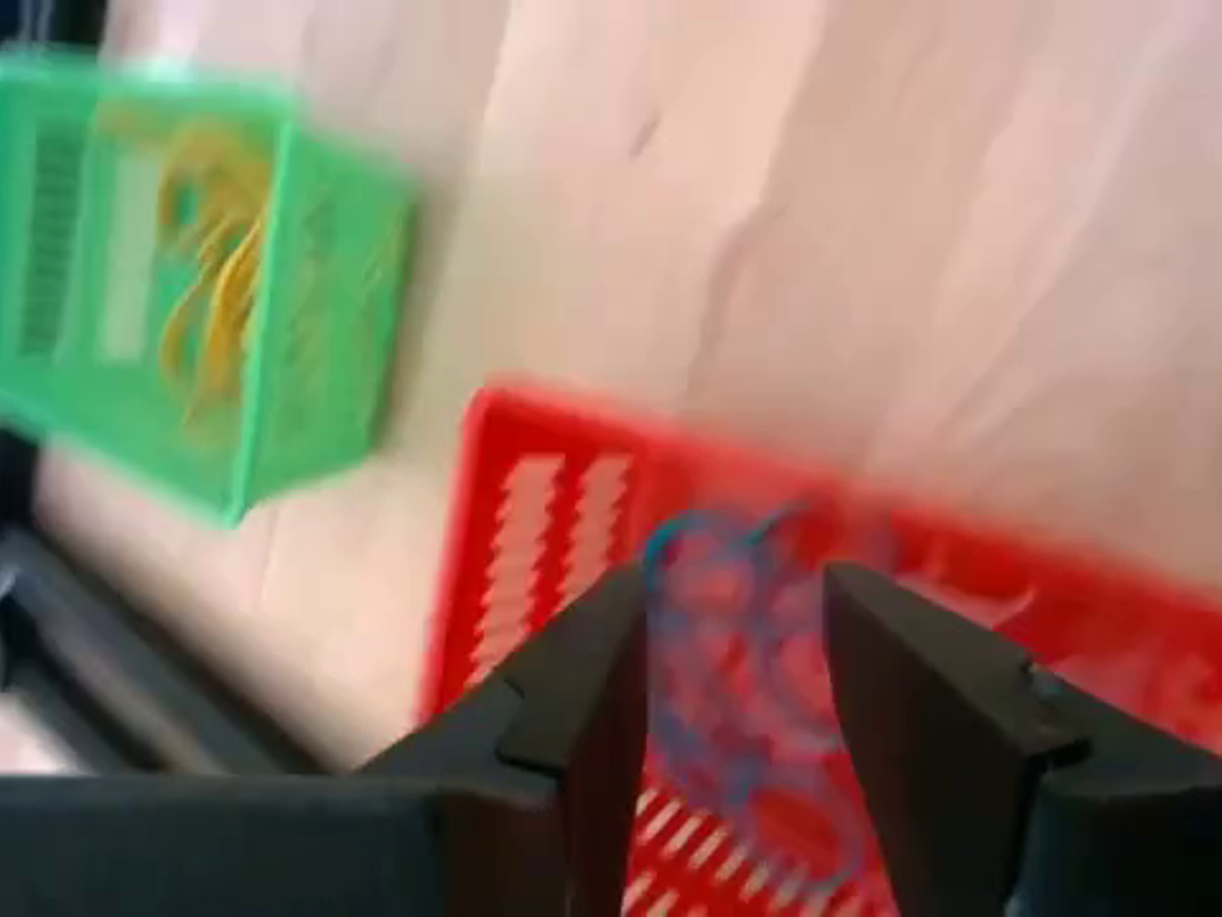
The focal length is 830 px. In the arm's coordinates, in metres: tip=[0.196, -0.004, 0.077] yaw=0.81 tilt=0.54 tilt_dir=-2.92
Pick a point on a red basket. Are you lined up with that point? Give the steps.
Red basket: at (953, 559)
Where the gripper would land: (874, 529)
Gap right in the picture ≈ 0.024 m
Gap up in the picture ≈ 0.002 m
Picture right, in the arm's axes = (cos(yaw), sin(yaw)) = (cos(0.81), sin(0.81)) = (0.689, 0.724)
Picture up, in the arm's axes = (-sin(yaw), cos(yaw)) = (-0.724, 0.689)
Move = gap right × picture right + gap up × picture up = 0.024 × (0.689, 0.724) + 0.002 × (-0.724, 0.689) = (0.015, 0.019) m
Goal = tip + move = (0.196, -0.004) + (0.015, 0.019) = (0.211, 0.015) m
Distance to move = √(0.015² + 0.019²) = 0.024 m
Lined up (within 0.02 m)? 0.024 ≥ 0.02, so no
